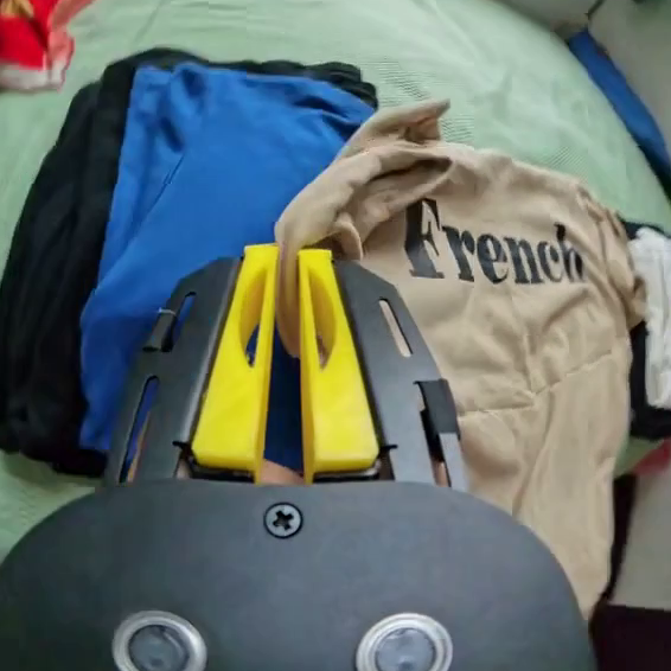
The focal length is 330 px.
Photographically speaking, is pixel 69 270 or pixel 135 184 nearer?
pixel 69 270

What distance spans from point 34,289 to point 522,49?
1197mm

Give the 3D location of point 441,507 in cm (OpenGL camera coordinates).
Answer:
(2.0, -3.2, -5.8)

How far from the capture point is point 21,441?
140 millimetres

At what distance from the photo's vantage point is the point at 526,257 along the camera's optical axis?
39.1 centimetres

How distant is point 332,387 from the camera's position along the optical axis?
8.1 centimetres

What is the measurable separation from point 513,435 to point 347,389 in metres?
0.334

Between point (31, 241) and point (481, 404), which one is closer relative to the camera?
point (31, 241)

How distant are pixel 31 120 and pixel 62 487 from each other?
0.354 metres

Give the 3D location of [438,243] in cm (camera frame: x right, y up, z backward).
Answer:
(10.5, 8.9, -31.9)

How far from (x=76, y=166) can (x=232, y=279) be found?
182mm

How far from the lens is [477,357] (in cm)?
33.0

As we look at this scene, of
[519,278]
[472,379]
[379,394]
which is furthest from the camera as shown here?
[519,278]

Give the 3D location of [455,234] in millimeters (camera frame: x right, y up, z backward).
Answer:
(134, 105, -341)

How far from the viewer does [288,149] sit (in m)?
0.214

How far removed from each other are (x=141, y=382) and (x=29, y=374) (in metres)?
0.149

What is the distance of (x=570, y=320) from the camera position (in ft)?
1.326

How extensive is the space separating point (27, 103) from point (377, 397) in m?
0.438

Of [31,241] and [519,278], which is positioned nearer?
[31,241]

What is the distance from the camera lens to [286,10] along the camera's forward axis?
0.353m

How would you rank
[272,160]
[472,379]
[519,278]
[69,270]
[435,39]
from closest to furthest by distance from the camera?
[69,270]
[272,160]
[472,379]
[519,278]
[435,39]

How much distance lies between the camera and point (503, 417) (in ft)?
1.097

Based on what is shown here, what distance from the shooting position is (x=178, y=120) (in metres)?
0.180
